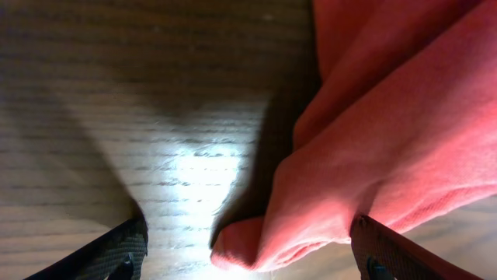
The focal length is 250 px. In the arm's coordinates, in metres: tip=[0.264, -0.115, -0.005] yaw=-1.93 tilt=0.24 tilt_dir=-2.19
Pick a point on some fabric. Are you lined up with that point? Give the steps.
Fabric: at (392, 159)
Spot straight below the gripper: (247, 229)
Offset right in the picture ≈ 0.038 m
Offset up in the picture ≈ 0.037 m
Picture right, in the arm's axes = (cos(yaw), sin(yaw)) = (cos(-1.93), sin(-1.93)) = (-0.352, -0.936)
Picture up, in the arm's axes = (-sin(yaw), cos(yaw)) = (0.936, -0.352)
Move = offset right · picture right + offset up · picture up = 0.038 · (-0.352, -0.936) + 0.037 · (0.936, -0.352) = (0.021, -0.049) m
Goal = tip + move = (0.264, -0.115) + (0.021, -0.049) = (0.285, -0.164) m
Distance to move = √(0.021² + (-0.049)²) = 0.053 m
Lined up (within 0.02 m)? 0.053 ≥ 0.02, so no
